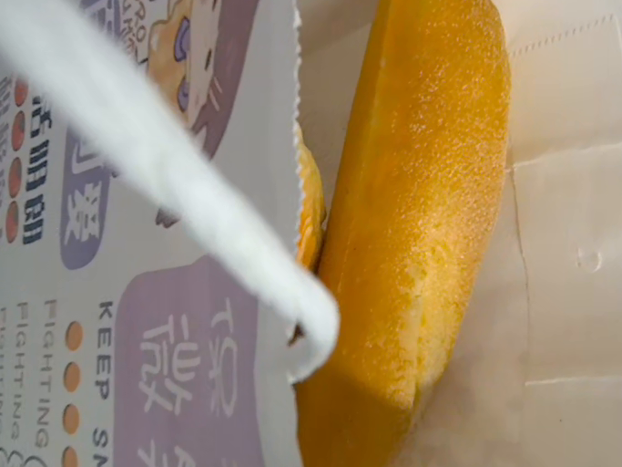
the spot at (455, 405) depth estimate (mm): 212
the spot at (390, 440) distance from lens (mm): 199
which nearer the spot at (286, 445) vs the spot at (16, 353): spot at (286, 445)
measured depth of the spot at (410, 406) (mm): 196
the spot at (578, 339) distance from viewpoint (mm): 188
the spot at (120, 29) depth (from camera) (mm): 187
